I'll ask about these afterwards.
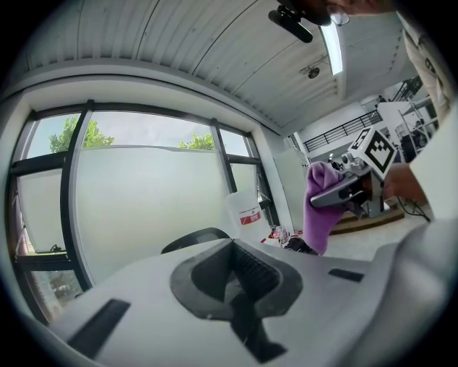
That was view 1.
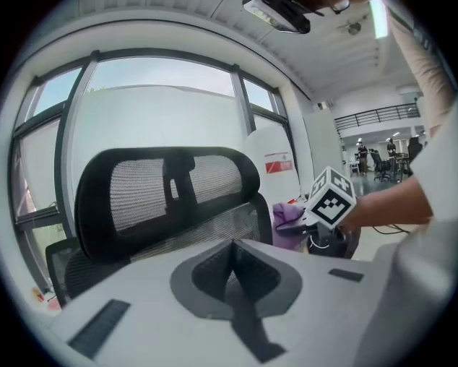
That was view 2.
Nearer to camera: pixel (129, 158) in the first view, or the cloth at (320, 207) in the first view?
The cloth at (320, 207) in the first view.
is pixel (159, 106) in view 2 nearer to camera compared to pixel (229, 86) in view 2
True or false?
True.
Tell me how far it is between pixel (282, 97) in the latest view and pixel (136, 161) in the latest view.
237.3 cm.
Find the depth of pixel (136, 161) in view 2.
16.0 cm.
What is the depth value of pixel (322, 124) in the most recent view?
113.6 cm.
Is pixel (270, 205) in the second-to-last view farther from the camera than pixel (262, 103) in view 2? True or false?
True.
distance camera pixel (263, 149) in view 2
57.5 cm.
